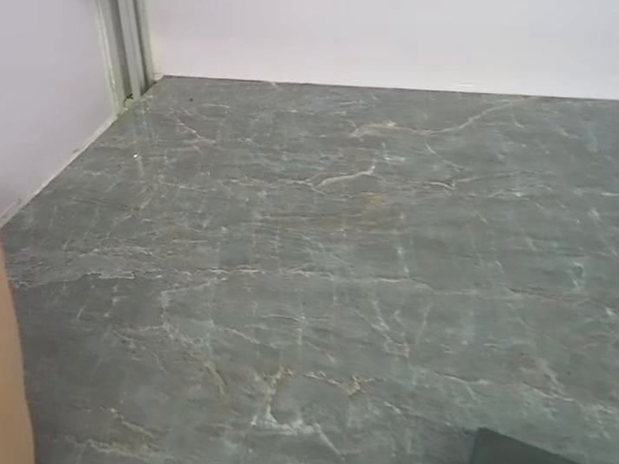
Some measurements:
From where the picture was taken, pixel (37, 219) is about 356 millimeters away.
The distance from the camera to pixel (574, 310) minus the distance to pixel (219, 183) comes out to -84 millimeters.
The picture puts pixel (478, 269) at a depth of 328 millimeters.
